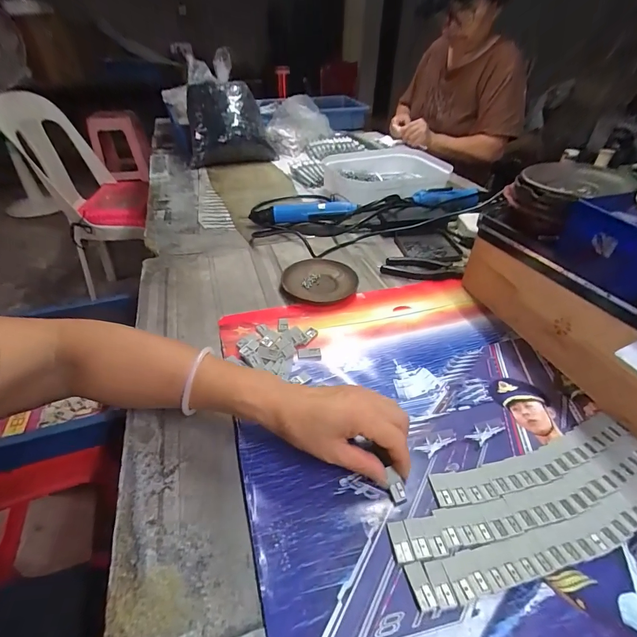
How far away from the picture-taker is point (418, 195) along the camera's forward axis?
0.739m

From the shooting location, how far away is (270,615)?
0.233 meters

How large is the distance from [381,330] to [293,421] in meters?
0.223

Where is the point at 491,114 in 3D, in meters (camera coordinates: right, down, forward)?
(0.533, -0.629, 1.059)

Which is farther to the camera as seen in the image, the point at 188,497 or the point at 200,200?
the point at 200,200

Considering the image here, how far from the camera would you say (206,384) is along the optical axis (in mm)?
307

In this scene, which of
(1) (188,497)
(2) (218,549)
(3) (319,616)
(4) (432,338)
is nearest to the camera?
(3) (319,616)

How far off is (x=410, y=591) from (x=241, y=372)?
21.0 cm

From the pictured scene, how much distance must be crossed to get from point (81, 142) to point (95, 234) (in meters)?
0.498

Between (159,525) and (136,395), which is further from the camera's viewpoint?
(136,395)

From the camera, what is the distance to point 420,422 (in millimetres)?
357

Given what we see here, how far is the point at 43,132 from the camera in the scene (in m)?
1.278

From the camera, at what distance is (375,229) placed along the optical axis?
2.234 ft

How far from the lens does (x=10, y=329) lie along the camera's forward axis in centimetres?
28.2

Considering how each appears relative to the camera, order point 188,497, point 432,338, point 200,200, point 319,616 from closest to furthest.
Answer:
point 319,616
point 188,497
point 432,338
point 200,200

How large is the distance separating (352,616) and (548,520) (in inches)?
7.03

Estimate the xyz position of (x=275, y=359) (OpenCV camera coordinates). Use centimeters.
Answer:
(-5.1, 4.9, 40.7)

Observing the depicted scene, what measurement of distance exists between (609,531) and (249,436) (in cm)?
31.5

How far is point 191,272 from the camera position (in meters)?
0.563

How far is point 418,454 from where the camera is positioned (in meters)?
0.333

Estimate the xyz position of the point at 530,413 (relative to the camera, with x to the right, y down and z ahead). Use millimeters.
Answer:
(230, 102, 372)

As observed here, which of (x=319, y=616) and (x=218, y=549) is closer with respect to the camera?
(x=319, y=616)

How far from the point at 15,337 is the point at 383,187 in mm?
647
